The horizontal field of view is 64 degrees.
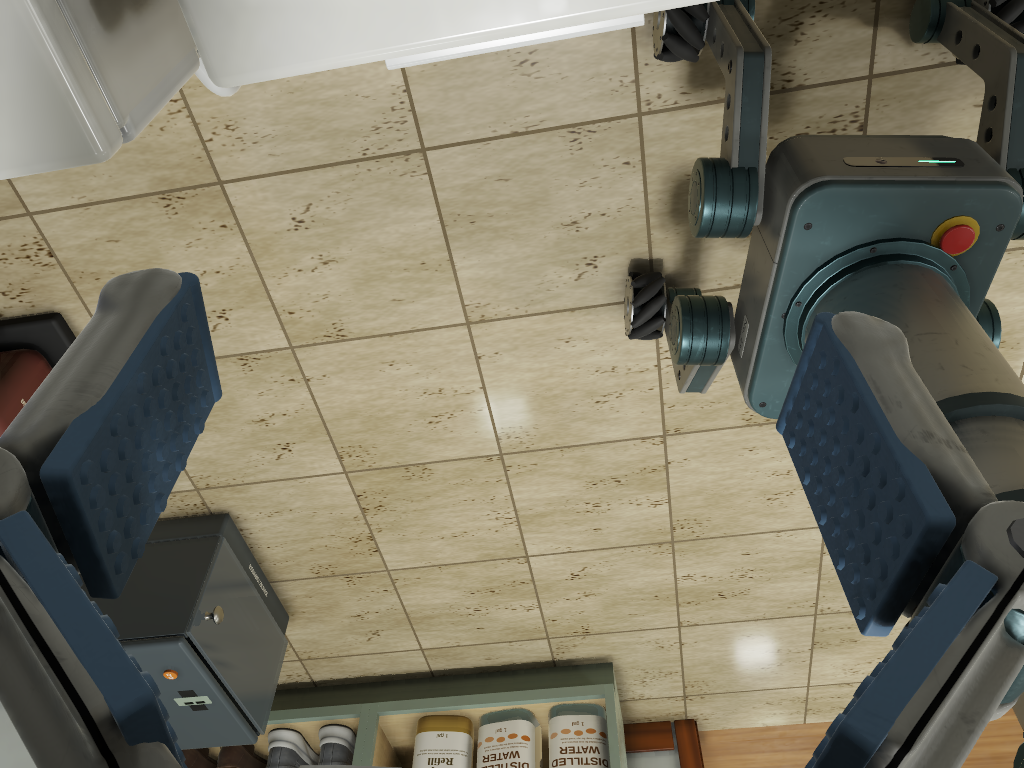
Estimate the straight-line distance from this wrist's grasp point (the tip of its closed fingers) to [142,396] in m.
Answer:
0.056

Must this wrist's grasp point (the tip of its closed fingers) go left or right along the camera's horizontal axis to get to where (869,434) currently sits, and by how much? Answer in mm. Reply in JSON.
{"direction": "right", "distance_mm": 49}

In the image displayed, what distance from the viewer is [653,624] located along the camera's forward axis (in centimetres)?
196.7

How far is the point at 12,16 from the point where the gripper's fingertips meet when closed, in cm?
26.6

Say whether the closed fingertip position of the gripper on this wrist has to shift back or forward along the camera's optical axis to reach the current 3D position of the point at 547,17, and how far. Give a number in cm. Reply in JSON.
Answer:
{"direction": "forward", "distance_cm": 15.2}

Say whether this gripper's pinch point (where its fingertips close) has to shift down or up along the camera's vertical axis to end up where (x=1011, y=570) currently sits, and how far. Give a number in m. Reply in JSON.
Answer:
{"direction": "down", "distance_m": 0.026}

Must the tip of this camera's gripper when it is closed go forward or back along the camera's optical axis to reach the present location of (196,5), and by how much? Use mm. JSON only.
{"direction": "forward", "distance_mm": 151}

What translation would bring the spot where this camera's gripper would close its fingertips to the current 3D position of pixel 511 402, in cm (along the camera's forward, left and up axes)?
(138.9, 0.0, -4.0)

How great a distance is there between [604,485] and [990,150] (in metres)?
0.951

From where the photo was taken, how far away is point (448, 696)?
6.819ft

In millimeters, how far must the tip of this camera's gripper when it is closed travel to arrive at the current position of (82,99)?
262

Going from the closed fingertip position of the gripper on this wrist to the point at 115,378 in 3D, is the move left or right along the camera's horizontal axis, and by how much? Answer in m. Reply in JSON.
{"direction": "left", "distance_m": 0.050}

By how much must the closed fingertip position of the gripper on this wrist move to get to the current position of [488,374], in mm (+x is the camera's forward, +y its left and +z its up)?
(1347, 42, 12)

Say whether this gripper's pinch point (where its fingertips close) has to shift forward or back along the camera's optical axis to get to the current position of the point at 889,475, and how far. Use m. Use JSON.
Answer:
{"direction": "back", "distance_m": 0.031}

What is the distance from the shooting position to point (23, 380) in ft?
4.445

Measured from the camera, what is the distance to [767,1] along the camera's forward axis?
1.076 metres

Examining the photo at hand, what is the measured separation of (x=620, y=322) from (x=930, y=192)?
0.639 meters

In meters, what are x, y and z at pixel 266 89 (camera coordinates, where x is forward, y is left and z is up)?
(1.159, 0.347, 0.417)

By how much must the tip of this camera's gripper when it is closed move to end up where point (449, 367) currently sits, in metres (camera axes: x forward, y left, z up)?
(1.338, 0.112, 0.024)

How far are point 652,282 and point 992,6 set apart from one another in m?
0.550
